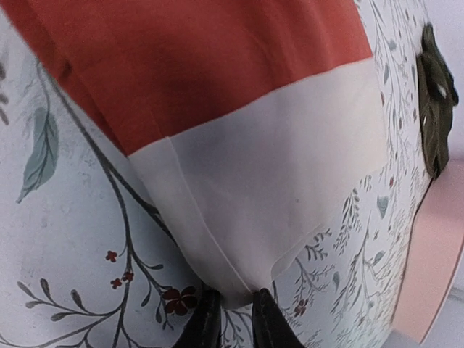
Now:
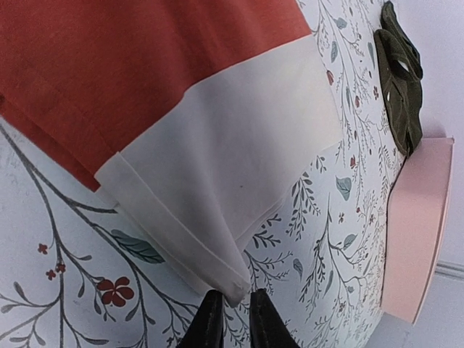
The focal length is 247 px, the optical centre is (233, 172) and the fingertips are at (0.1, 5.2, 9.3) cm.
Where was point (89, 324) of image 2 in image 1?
[146, 333]
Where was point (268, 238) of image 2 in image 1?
[319, 251]
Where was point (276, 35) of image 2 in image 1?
[343, 54]
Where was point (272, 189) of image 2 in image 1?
[325, 205]
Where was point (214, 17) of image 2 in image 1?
[294, 27]
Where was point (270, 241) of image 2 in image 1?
[320, 253]
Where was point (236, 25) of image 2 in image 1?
[313, 38]
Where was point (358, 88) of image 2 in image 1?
[402, 110]
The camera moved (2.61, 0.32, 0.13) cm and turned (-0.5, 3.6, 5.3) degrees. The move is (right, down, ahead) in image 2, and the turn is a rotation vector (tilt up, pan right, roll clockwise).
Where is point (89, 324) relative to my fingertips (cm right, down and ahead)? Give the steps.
Match in image 1: (146, 333)
Lens distortion: too large to triangulate
Depth by eye ≈ 7.6 cm
Right of the camera ≈ -5.9 cm
Down from the camera ≈ 6.2 cm
From the fingertips = (right, down, depth) - fingertips = (-5.9, 6.2, 7.6) - (0.1, 5.2, 9.3) = (-6.0, 1.0, -1.7) cm
If I closed now, would that point be between the fingertips? no
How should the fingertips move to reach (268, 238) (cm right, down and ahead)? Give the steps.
Match in image 1: (319, 251)
Lens distortion: too large to triangulate
Depth by eye ≈ 13.7 cm
Right of the camera ≈ 2.0 cm
Down from the camera ≈ 3.8 cm
From the fingertips = (right, down, depth) - fingertips = (2.0, 3.8, 13.7) - (0.1, 5.2, 9.3) = (1.9, -1.4, 4.4) cm
If I closed now, would that point be between the fingertips? no
